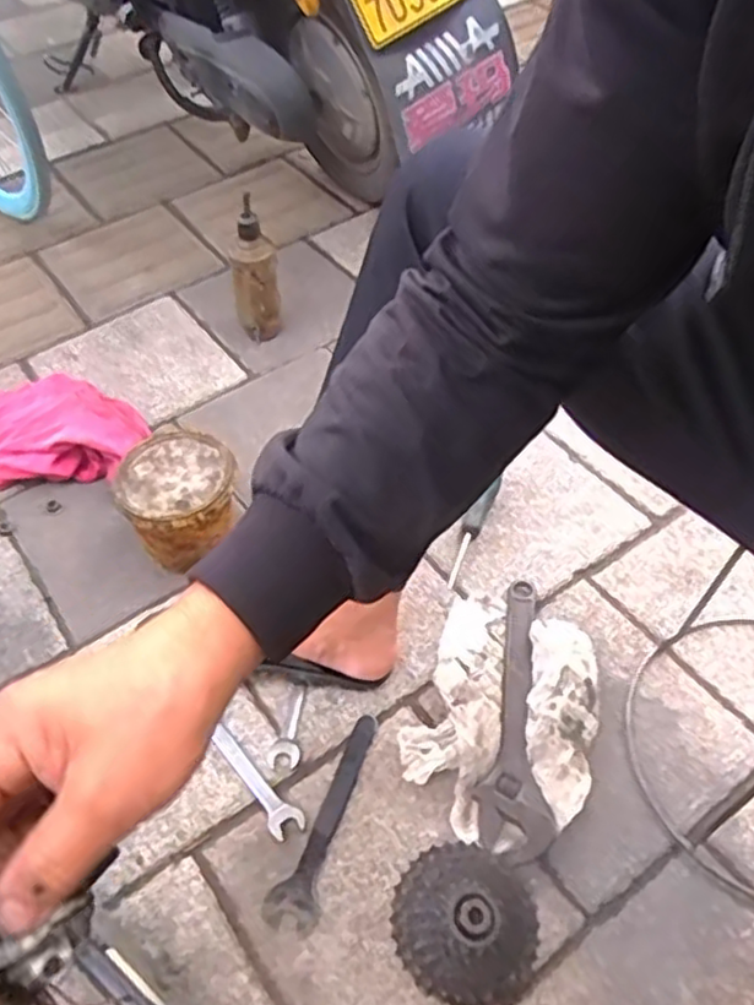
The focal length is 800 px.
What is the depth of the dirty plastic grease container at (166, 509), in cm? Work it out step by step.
Edge pixels: (174, 427), (174, 573)
True span across the view ≈ 16.6 cm
Span in pixels = 573 − 427 = 146 px
Distance from the camera = focal length × true span / span in pixels = 800 × 16.6 / 146 = 91.0 cm
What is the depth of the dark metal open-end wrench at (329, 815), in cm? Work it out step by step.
Edge pixels: (364, 715), (297, 931)
True span across the view ≈ 21.3 cm
Span in pixels = √((364 − 297)² + (931 − 715)²) = 226 px
Distance from the camera = focal length × true span / span in pixels = 800 × 21.3 / 226 = 75.4 cm
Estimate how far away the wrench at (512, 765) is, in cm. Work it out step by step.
Edge pixels: (508, 587), (533, 860)
True span across the view ≈ 27.5 cm
Span in pixels = √((533 − 508)² + (860 − 587)²) = 274 px
Distance from the camera = focal length × true span / span in pixels = 800 × 27.5 / 274 = 80.3 cm
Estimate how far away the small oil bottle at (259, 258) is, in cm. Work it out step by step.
Edge pixels: (247, 193), (261, 342)
True span across the view ≈ 21.2 cm
Span in pixels = √((261 − 247)² + (342 − 193)²) = 150 px
Distance from the camera = focal length × true span / span in pixels = 800 × 21.2 / 150 = 113.1 cm
